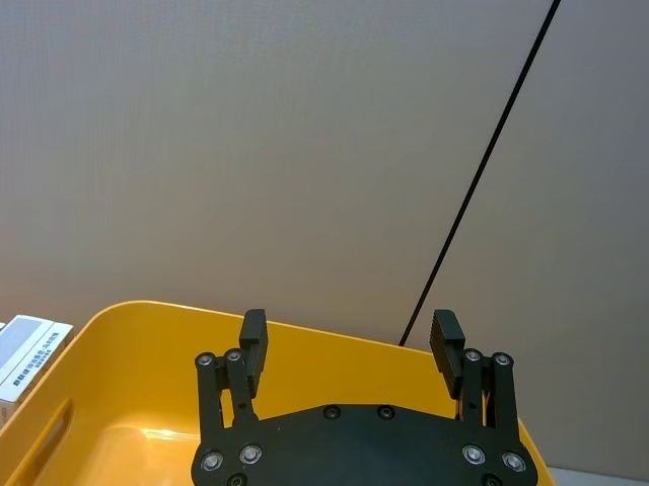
the spot at pixel (x=583, y=168) depth value ... 251 mm
measured depth of the spot at pixel (x=28, y=327) ... 247 mm
depth of the spot at pixel (x=296, y=383) ... 316 mm
the spot at pixel (x=18, y=424) depth value ... 191 mm
measured depth of the spot at pixel (x=217, y=107) ... 232 mm
